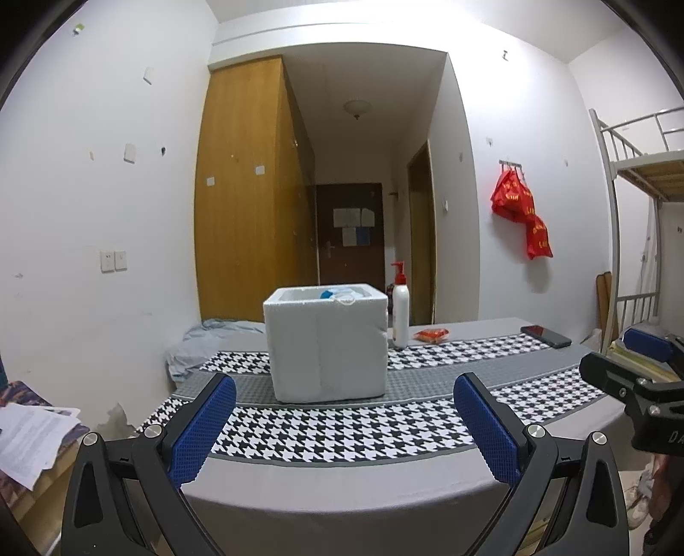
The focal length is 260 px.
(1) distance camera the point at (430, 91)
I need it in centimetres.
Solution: Somewhere near 176 cm.
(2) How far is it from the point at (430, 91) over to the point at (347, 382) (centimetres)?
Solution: Just about 256 cm.
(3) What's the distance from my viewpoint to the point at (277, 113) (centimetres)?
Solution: I'd say 142 cm.
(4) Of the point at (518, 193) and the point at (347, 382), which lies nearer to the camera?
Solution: The point at (347, 382) is in front.
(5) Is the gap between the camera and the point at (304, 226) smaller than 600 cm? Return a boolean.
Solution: True
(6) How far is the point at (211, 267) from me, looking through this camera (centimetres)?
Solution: The depth is 158 cm.
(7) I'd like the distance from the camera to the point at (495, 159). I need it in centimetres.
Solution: Maybe 136 cm.
